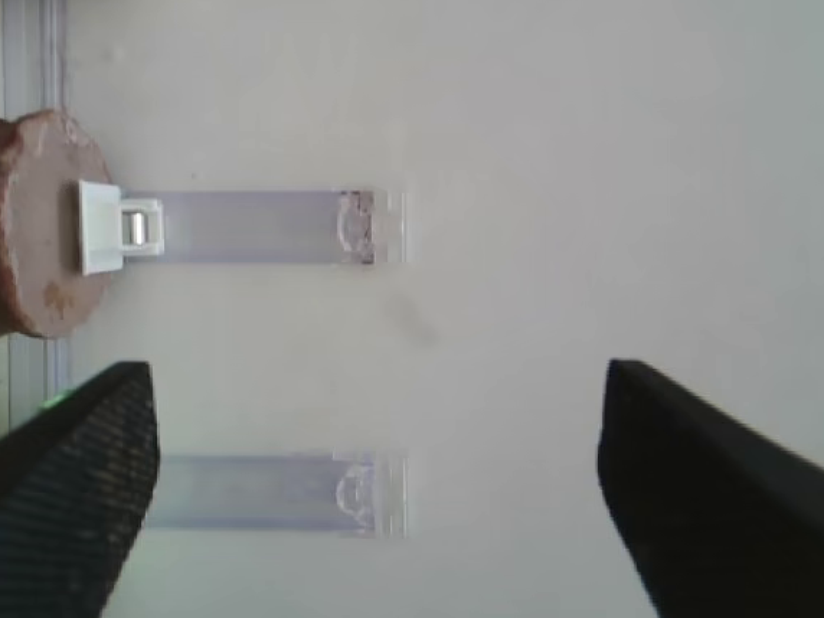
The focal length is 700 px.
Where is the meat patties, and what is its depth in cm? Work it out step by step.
Location: (16, 228)
Edges: (11, 122), (14, 332)
Size in pixels = √((14 − 11)² + (332 − 122)²) = 210 px
Actual size ≈ 7.8 cm
Distance = focal length × actual size ÷ size in pixels = 700 × 7.8 ÷ 210 = 26.0 cm
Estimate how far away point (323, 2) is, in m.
0.329
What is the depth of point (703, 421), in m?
0.095
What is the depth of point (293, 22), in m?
0.331
